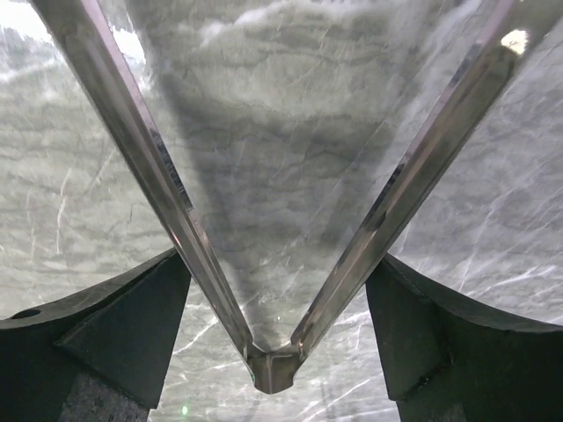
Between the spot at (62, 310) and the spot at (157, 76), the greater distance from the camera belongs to the spot at (157, 76).
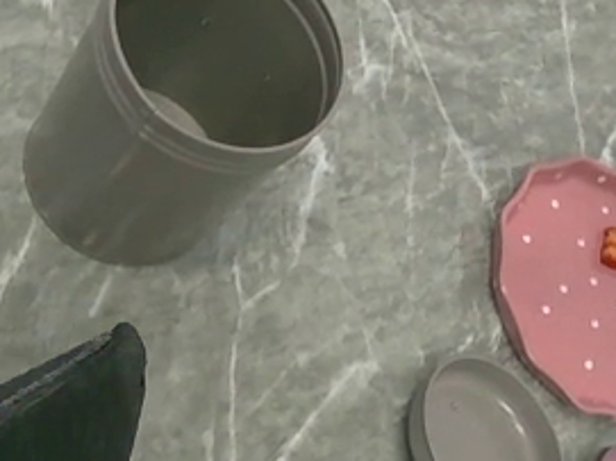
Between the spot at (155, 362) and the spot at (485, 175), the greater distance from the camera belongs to the spot at (485, 175).
